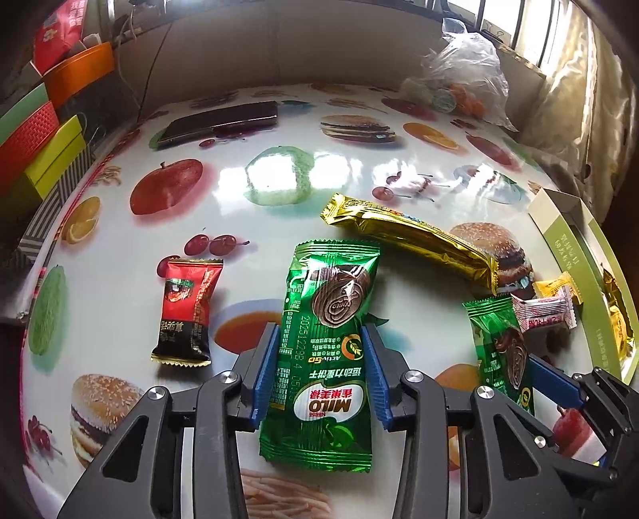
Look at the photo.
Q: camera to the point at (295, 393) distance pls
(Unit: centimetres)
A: 9.8 centimetres
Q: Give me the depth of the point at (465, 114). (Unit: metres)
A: 0.350 metres
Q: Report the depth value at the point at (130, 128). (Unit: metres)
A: 0.297 metres
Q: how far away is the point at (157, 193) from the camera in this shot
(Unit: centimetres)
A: 18.8 centimetres
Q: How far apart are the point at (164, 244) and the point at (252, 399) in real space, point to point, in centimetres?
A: 14.1 centimetres
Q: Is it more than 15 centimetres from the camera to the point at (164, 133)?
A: Yes
